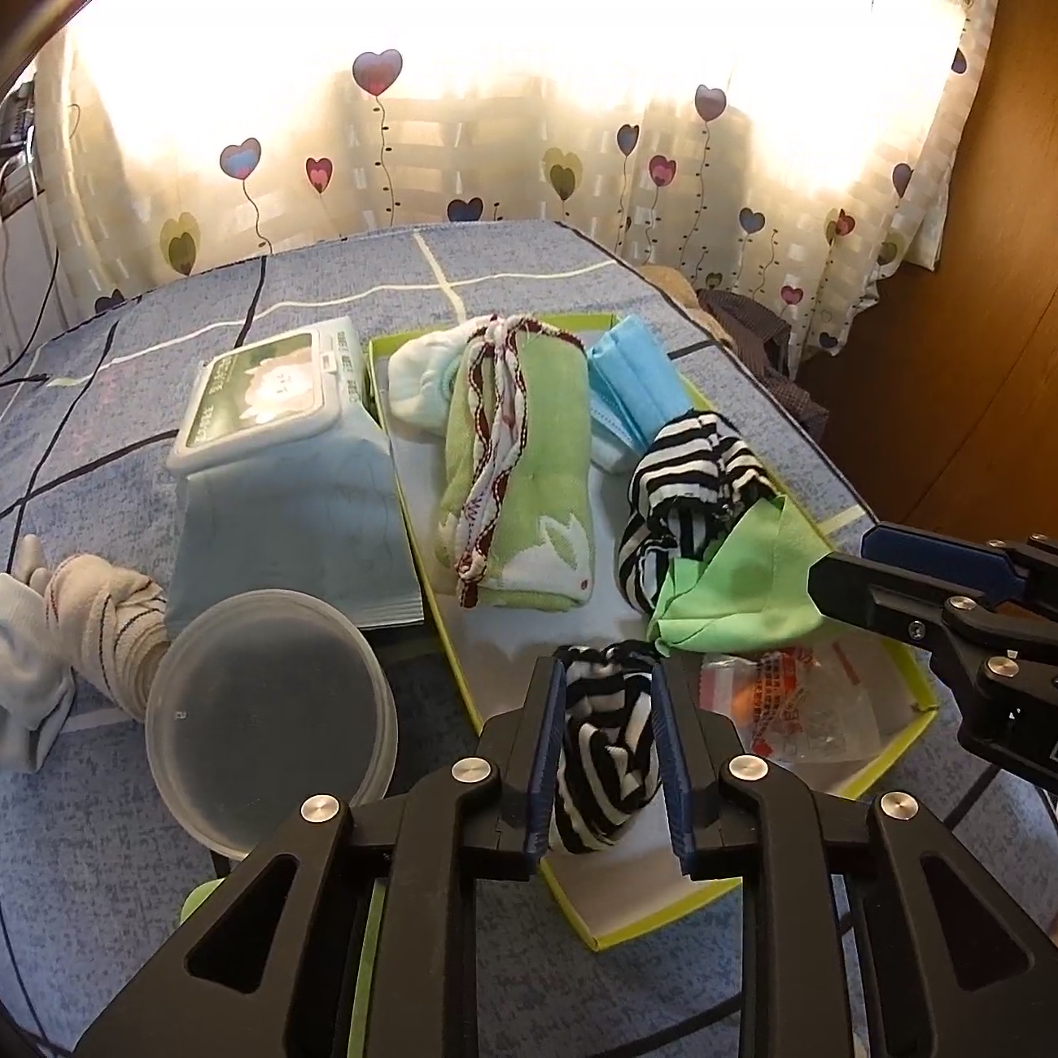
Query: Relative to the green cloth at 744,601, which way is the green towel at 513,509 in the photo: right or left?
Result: left
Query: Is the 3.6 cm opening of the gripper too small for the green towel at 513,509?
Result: yes
